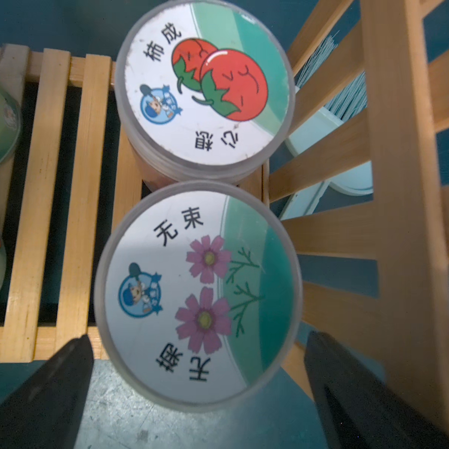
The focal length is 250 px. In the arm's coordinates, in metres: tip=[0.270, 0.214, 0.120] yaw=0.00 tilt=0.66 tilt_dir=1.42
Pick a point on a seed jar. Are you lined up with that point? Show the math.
Seed jar: pixel (198, 296)
Where the gripper would land if lowered vertically: (197, 354)
Offset right in the image ≈ 0.000 m
Offset up in the image ≈ 0.020 m
Image right, in the arm's axes = (cos(yaw), sin(yaw)) = (cos(0.00), sin(0.00)) = (1.000, 0.000)
Image up, in the arm's axes = (-sin(yaw), cos(yaw)) = (0.000, 1.000)
Move = offset right × image right + offset up × image up = 0.000 × (1.000, 0.000) + 0.020 × (0.000, 1.000) = (0.000, 0.020) m
Goal = tip + move = (0.270, 0.214) + (0.000, 0.020) = (0.270, 0.234) m
Distance to move = √(0.000² + 0.020²) = 0.02000 m
Lined up (within 0.02 m)? 0.02000 ≥ 0.02, so no
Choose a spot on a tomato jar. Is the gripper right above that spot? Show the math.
Tomato jar: pixel (203, 83)
Where the gripper would land if lowered vertically: (197, 354)
Offset right in the image ≈ 0.003 m
Offset up in the image ≈ 0.107 m
Image right, in the arm's axes = (cos(yaw), sin(yaw)) = (cos(0.00), sin(0.00)) = (1.000, 0.000)
Image up, in the arm's axes = (-sin(yaw), cos(yaw)) = (0.000, 1.000)
Move = offset right × image right + offset up × image up = 0.003 × (1.000, 0.000) + 0.107 × (0.000, 1.000) = (0.003, 0.107) m
Goal = tip + move = (0.270, 0.214) + (0.003, 0.107) = (0.273, 0.321) m
Distance to move = √(0.003² + 0.107²) = 0.107 m
Lined up (within 0.02 m)? 0.107 ≥ 0.02, so no
